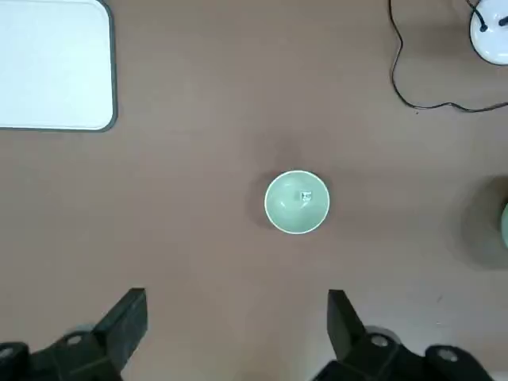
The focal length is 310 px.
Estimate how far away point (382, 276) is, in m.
0.649
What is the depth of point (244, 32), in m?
0.575
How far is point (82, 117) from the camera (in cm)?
60.1
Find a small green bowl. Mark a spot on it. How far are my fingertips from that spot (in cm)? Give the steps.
Where the fingertips would meet: at (239, 294), depth: about 15.6 cm
Small green bowl: at (298, 202), depth: about 61.4 cm
Forward = object depth - fingertip depth = 61.4 - 15.6 = 45.8 cm
Right of the fingertips: about 9.3 cm
Down from the fingertips: about -3.5 cm
Total distance = sqrt(forward^2 + right^2 + down^2) = sqrt(45.8^2 + 9.3^2 + (-3.5)^2) = 46.9 cm
